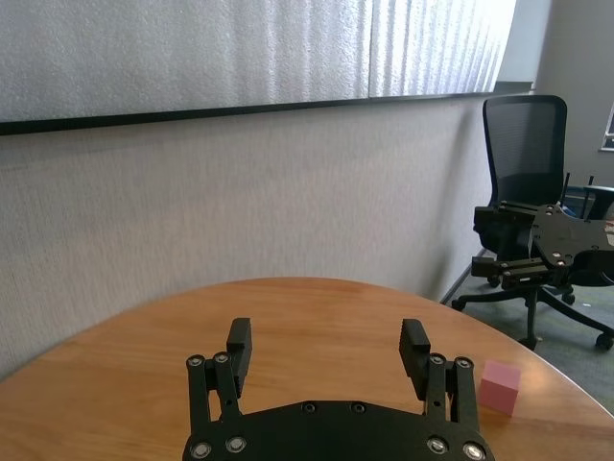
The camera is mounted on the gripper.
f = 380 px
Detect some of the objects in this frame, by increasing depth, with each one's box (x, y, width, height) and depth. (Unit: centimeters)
1. pink cube: [478, 360, 43, 56]; 33.0 cm
2. black mesh office chair: [452, 95, 162, 255]; 154.4 cm

